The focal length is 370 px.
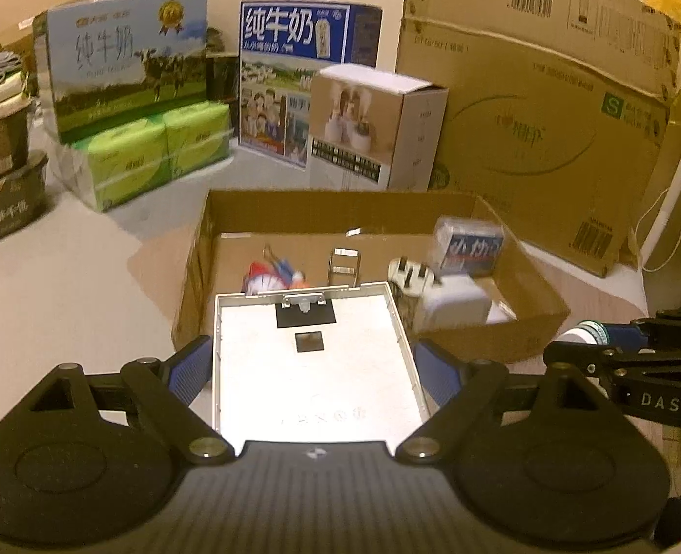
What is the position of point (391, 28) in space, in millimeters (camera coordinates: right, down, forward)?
(162, -720, 877)

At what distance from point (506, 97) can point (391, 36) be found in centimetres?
62.1

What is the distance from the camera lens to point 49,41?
26.7cm

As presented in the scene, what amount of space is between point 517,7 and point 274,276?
436 mm

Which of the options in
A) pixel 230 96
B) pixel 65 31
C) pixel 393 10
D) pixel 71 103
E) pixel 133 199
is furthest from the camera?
pixel 393 10

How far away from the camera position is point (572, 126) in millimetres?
364

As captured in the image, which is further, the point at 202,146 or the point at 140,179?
the point at 202,146

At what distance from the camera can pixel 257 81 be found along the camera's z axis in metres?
0.530

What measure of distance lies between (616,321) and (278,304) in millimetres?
439

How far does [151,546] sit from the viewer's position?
3.5 centimetres

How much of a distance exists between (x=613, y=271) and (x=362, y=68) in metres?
0.481

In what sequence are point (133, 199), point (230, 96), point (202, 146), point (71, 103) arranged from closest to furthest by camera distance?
point (71, 103), point (133, 199), point (202, 146), point (230, 96)

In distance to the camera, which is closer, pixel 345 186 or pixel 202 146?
pixel 345 186

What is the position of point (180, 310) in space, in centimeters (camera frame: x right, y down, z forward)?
(-10.9, 2.4, 23.2)

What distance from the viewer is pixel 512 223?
1.589ft

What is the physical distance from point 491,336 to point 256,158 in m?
0.480

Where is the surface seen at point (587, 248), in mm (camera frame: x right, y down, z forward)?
(356, -34, 434)

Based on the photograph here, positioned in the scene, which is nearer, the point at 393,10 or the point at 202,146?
the point at 202,146

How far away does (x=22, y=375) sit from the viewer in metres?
0.219

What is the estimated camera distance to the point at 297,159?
57.2cm

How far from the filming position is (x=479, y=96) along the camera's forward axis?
1.362 ft

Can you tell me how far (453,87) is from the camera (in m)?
0.427

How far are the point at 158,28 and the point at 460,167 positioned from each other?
1.613 feet
